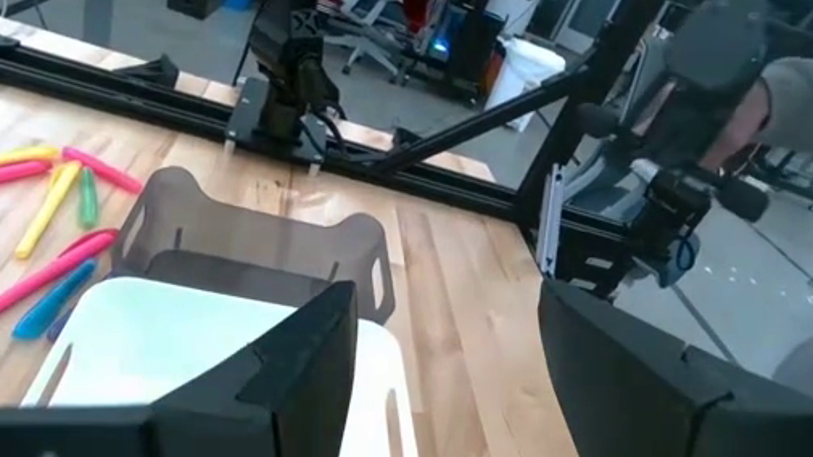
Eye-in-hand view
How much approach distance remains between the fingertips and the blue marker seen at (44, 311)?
22.0 centimeters

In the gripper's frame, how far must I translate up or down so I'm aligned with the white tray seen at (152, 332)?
12.4 centimeters down

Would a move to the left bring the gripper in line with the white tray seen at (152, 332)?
yes

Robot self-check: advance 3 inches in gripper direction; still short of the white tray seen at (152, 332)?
yes

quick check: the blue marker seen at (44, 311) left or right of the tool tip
left

